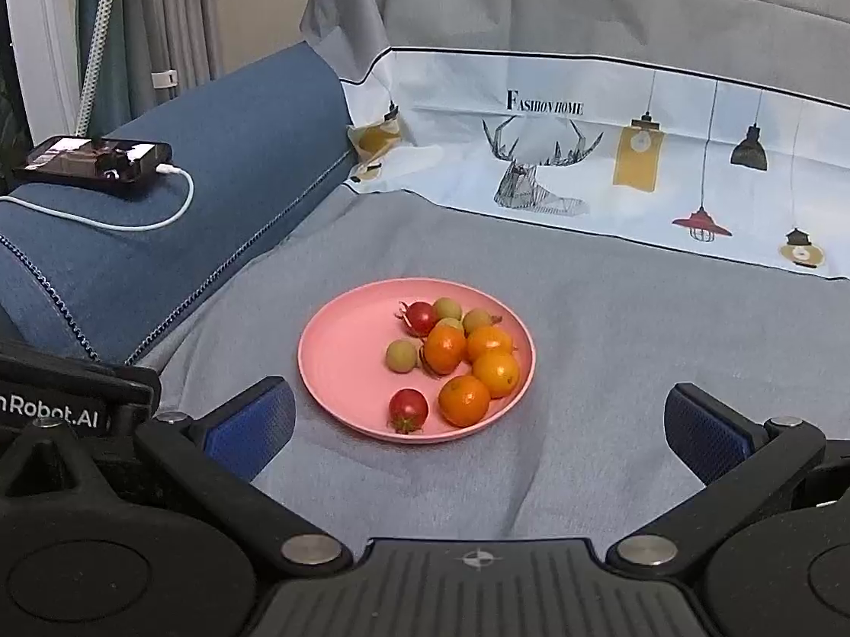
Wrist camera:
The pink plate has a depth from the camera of 0.491 m.
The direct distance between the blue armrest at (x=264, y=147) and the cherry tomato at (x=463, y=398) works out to 0.366 m.
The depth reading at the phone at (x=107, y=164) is 0.418 m.
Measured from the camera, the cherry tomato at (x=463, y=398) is 0.413 m away.
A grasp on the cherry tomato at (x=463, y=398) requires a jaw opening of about 0.038 m.
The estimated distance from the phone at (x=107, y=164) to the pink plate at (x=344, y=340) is 0.267 m.
